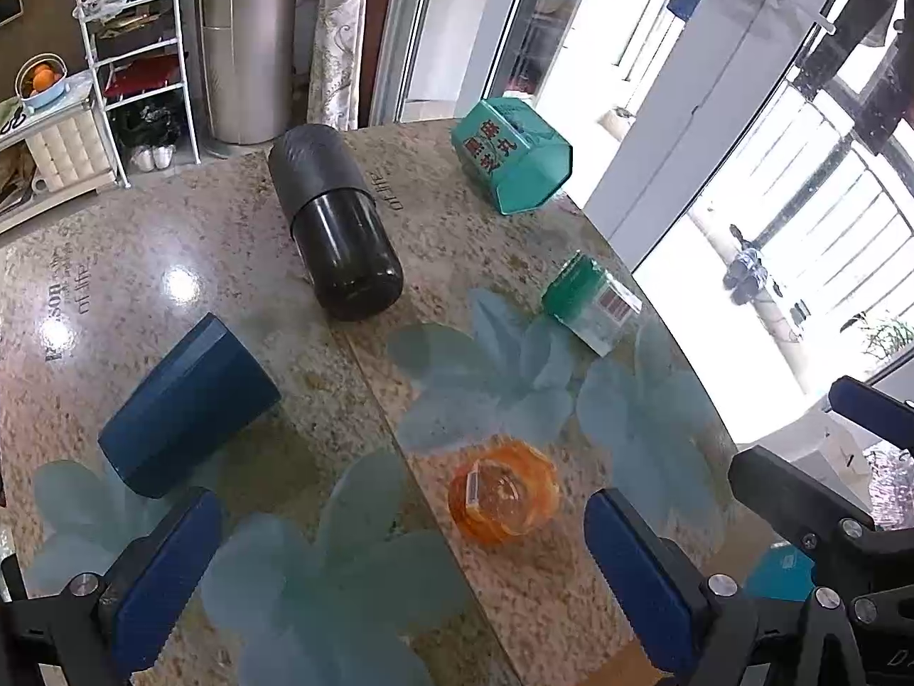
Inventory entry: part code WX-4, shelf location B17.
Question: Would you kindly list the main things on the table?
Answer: A dark blue cup, a black cylindrical container, a green hexagonal container, a small green-and-clear container and an orange translucent object.

Question: What depth does the camera see the granite table seen at (192, 250) at? [mm]
Answer: 354 millimetres.

Question: What's the grasp width for the object seen at (337, 234)? [mm]
Answer: 71 millimetres.

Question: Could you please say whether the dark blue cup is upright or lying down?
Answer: The dark blue cup is lying on its side.

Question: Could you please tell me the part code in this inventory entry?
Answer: WX-4

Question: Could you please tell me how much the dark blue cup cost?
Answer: Sorry, the photo can't show its price.

